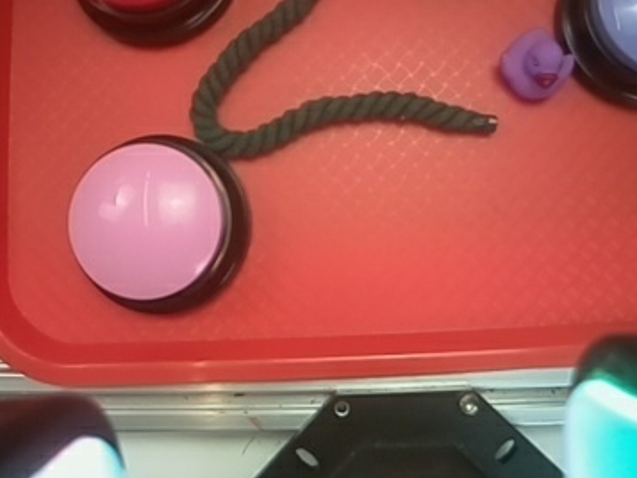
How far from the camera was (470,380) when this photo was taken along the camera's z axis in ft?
0.933

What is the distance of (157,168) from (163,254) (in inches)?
1.47

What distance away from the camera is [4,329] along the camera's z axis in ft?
0.932

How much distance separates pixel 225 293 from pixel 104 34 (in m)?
0.146

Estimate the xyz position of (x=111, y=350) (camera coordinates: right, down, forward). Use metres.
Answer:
(-0.101, 0.054, 0.290)

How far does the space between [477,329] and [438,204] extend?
0.065 m

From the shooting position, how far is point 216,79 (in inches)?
11.51

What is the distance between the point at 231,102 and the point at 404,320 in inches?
5.45

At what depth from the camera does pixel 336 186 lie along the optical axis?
29.2 cm

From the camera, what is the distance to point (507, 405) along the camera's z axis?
283 mm

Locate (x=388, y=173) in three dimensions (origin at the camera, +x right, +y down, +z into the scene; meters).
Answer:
(0.034, -0.032, 0.292)

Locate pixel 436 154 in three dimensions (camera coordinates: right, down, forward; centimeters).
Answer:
(5.9, -4.2, 29.1)

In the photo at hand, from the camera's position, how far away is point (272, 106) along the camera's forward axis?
0.968ft

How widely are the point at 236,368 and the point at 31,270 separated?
115mm

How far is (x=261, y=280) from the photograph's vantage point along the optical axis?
29.2cm

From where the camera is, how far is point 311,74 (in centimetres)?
29.5

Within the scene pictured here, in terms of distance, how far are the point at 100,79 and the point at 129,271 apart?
10.6 centimetres

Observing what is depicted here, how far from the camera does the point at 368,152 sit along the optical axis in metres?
0.292
